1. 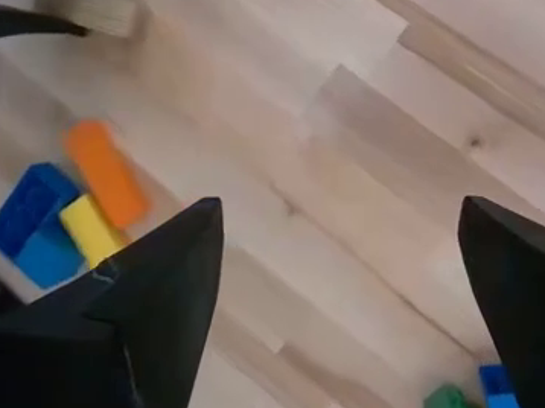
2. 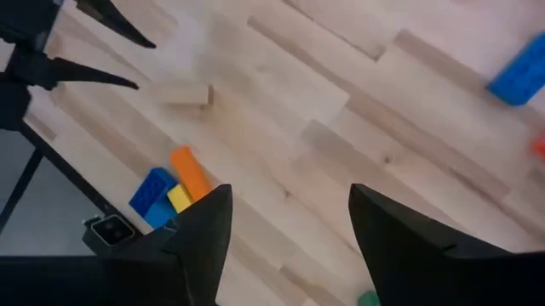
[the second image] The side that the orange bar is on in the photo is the left.
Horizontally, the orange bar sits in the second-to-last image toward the left.
